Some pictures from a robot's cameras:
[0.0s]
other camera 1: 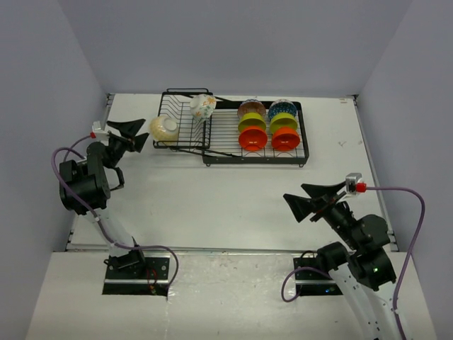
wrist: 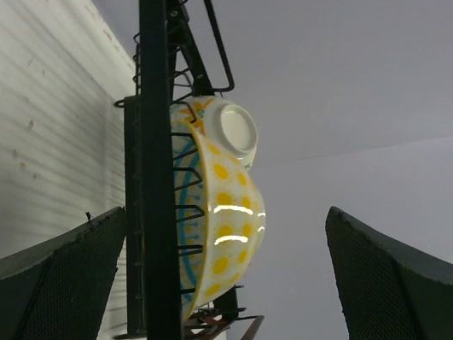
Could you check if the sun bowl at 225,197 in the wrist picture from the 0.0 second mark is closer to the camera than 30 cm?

yes

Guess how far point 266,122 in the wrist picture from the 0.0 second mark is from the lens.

It's 75.4 cm away.

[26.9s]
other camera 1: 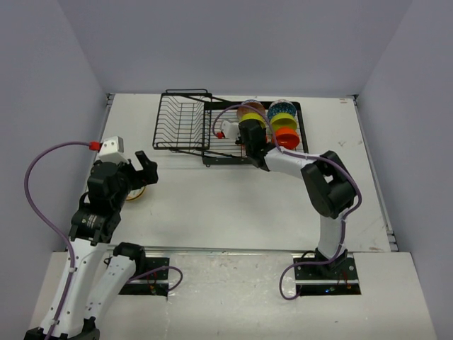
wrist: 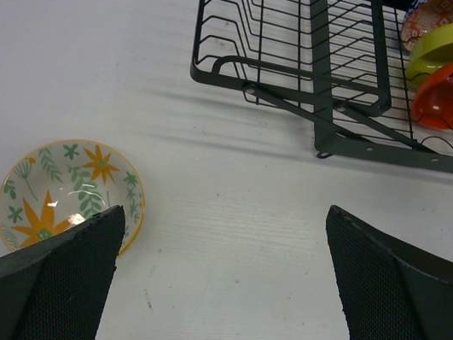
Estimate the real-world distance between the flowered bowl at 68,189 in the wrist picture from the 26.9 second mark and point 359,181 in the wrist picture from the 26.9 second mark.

About 35.8 cm apart.

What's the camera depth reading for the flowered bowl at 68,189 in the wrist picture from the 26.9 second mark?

Estimated at 34.3 cm.

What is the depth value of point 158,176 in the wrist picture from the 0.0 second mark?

Roughly 18.4 cm from the viewpoint.

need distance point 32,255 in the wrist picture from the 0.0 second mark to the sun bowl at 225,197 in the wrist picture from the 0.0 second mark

I'd say 9.0 cm.

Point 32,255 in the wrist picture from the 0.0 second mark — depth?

It's 9.6 cm away.

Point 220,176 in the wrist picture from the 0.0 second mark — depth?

Looks like 16.9 cm.

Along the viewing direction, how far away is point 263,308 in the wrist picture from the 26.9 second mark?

36.9 cm.

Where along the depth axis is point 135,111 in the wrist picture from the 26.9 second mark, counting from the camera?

40.5 cm, roughly.

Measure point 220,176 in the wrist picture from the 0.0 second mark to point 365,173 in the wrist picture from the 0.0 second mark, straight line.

Best guess: 97.5 cm.

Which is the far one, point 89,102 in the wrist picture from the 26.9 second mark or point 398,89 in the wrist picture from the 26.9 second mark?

Point 398,89 in the wrist picture from the 26.9 second mark is more distant.

